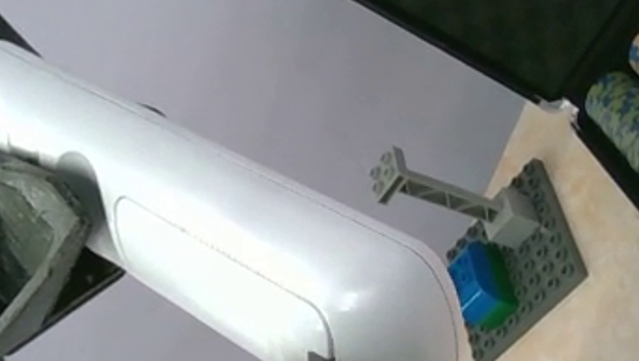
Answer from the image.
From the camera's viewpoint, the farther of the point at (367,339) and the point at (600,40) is the point at (600,40).
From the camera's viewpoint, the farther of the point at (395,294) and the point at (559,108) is the point at (559,108).
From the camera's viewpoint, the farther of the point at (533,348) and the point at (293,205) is the point at (533,348).
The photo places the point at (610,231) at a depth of 22.8 in.
